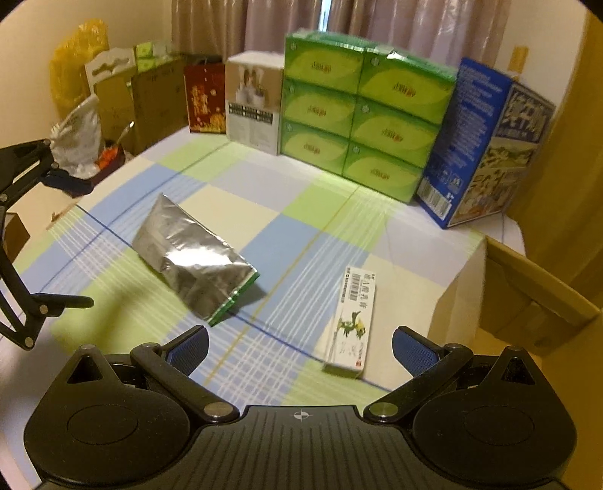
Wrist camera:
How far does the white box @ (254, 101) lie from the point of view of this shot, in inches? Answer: approx. 17.5 inches
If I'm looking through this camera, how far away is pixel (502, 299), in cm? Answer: approx. 25.7 centimeters
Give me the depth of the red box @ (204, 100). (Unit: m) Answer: approx. 0.479 meters
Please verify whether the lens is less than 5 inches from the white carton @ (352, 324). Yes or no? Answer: no
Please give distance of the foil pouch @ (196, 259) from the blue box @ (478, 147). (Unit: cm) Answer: approx. 39.1 centimeters
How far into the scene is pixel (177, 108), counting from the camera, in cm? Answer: approx. 109.6 centimeters
